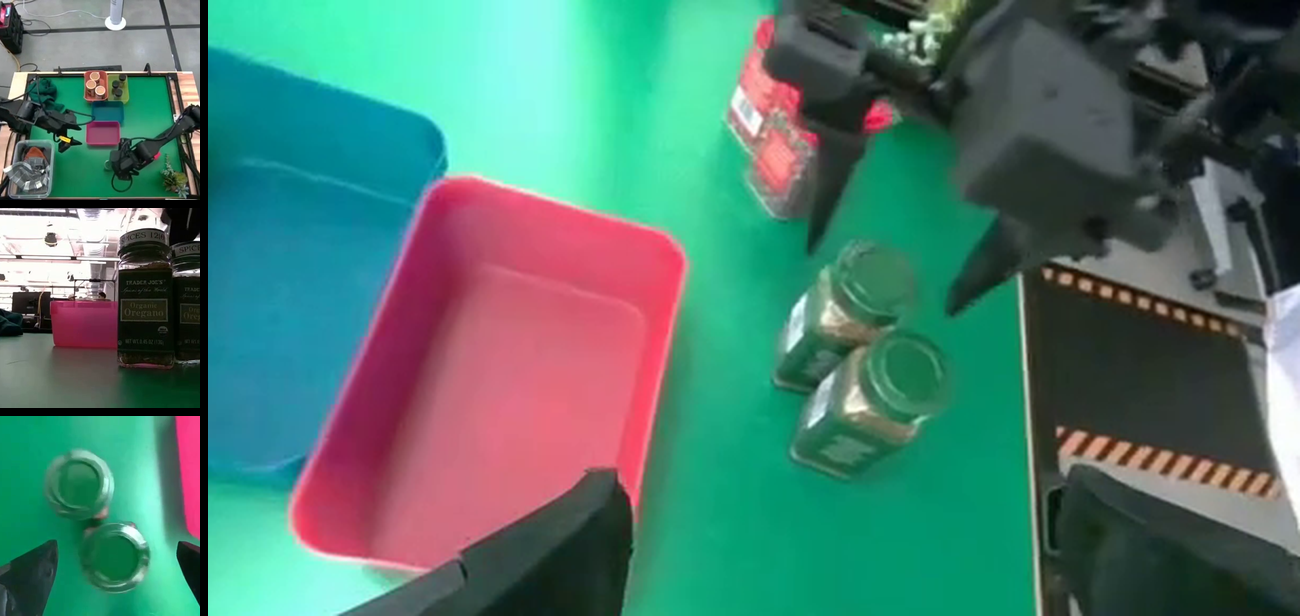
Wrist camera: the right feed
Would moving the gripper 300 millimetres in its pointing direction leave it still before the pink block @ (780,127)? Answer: yes
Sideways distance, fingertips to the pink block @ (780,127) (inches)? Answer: It's 0.5 inches to the left.
